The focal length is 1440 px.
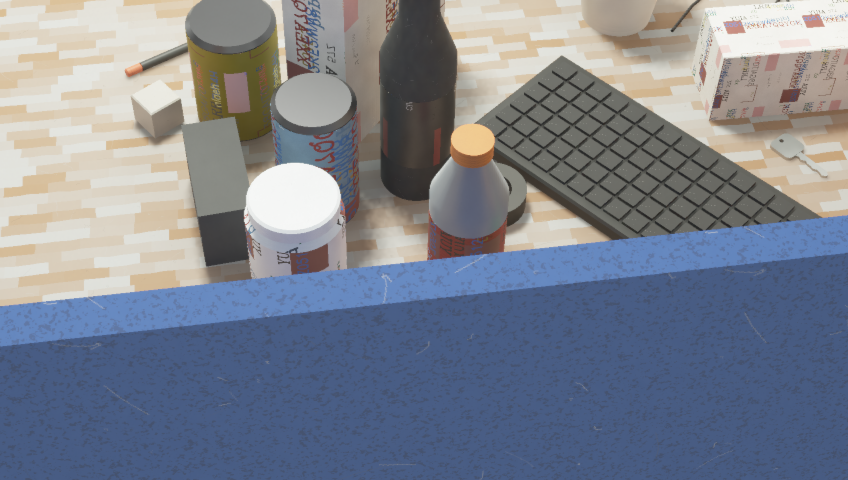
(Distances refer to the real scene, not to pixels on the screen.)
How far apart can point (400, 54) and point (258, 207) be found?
0.529 feet

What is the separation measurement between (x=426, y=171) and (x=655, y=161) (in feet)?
0.645

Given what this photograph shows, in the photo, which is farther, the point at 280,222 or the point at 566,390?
the point at 280,222

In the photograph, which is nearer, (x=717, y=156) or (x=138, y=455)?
(x=138, y=455)

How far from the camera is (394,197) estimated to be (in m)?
1.196

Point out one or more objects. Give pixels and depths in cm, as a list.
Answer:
- block (218, 188): 111.7 cm
- can (234, 62): 115.7 cm

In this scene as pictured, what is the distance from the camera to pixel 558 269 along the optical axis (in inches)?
23.46

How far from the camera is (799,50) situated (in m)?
1.207

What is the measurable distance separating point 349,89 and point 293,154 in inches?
2.59

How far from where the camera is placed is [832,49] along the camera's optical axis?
3.968ft

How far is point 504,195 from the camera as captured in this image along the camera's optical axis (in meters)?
1.025

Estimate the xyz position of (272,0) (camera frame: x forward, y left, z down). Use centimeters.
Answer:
(134.8, 14.2, -22.4)

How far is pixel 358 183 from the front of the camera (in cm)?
116.4

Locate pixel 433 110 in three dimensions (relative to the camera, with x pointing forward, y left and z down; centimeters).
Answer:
(111.5, -0.7, -10.0)

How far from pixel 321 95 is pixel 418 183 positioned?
0.412 ft

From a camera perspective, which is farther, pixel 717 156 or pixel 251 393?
pixel 717 156

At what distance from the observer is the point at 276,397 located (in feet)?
2.045

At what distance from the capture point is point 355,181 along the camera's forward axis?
3.773 ft
